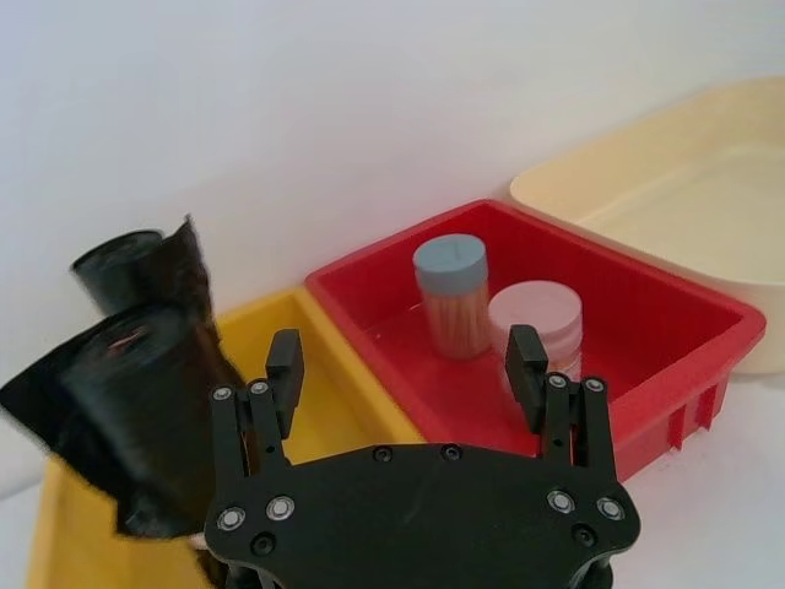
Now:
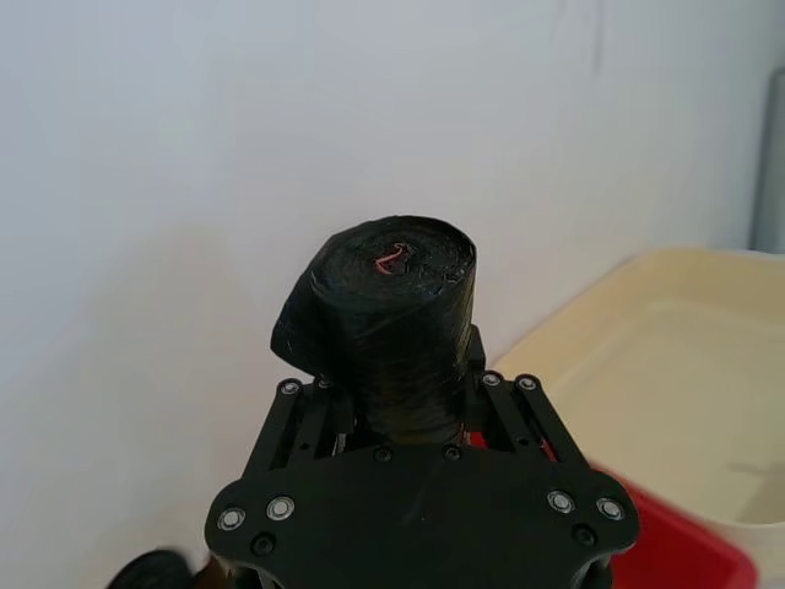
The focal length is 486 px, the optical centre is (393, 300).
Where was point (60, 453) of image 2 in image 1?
[53, 147]
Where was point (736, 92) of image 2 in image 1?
out of view
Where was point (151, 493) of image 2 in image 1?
[143, 217]
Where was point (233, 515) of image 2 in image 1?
on the gripper
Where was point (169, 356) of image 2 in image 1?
[158, 70]
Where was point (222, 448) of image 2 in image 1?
[214, 189]
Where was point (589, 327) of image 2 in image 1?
[635, 160]
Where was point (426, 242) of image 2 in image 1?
moved
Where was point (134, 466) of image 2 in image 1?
[125, 183]
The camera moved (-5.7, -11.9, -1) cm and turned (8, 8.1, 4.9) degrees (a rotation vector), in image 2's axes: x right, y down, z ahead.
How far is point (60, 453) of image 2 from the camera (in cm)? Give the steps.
Match in image 1: (53, 147)
Lens distortion: small
With the camera's turn undone = (53, 147) rotated by (-8, -8.1, -4.9) degrees = (-58, 240)
Shift in y = 240 - 453 = -213 px
Pixels from centre = 240 - 300 = -60 px
Depth = (focal length * move down - pixels from centre * move ahead) / shift = (486 * (-11.9) - (-60) * (-1)) / (-213) = (-5783.4 - 60) / (-213) = -5843.4 / (-213) = 27.4 cm
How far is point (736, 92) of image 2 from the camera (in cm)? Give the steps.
Match in image 1: out of view, so can't triangulate
Depth ~ 69.5 cm
